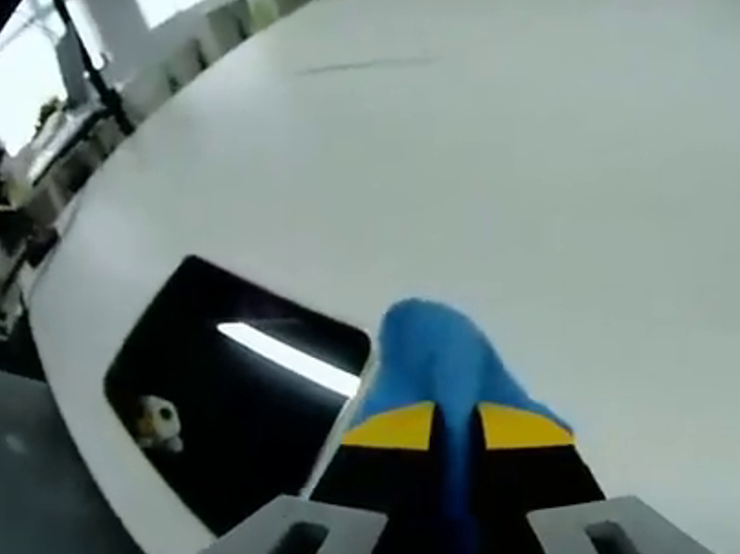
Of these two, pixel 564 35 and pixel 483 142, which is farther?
pixel 564 35

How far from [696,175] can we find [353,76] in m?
0.442

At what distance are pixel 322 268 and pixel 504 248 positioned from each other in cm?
12.8

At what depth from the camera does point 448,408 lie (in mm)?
111

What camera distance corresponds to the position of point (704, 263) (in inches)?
6.74

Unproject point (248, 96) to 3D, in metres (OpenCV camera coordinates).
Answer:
(-0.218, -0.298, 0.587)

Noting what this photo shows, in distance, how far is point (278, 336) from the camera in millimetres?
252

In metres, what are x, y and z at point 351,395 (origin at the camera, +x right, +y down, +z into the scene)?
(-0.012, 0.066, 0.210)

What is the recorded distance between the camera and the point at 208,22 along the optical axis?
3893 millimetres

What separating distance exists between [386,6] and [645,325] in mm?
848

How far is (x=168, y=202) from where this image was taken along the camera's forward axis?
44.5 centimetres

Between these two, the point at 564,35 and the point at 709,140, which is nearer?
the point at 709,140

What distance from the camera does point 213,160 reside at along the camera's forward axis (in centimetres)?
46.6

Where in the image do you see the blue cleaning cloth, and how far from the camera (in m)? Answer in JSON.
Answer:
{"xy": [443, 356], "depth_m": 0.124}

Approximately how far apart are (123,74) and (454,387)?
17.476 ft

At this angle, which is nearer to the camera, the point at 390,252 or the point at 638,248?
the point at 638,248

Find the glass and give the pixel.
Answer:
(241, 389)

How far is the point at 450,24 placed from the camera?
0.517m

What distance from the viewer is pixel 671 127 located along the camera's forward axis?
23.9 centimetres
